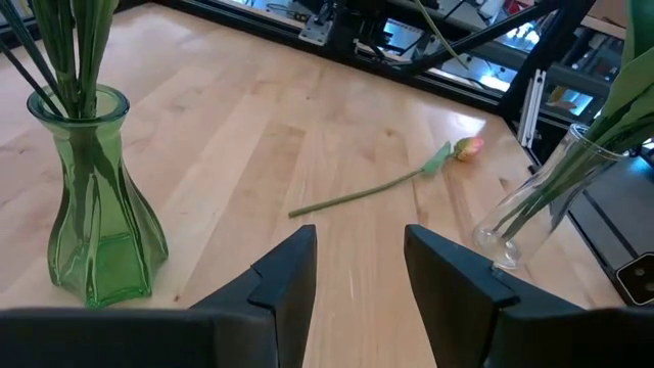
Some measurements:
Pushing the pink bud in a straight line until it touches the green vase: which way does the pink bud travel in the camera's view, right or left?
left

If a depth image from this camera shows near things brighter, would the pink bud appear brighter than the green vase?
no

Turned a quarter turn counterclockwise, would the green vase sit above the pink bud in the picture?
no

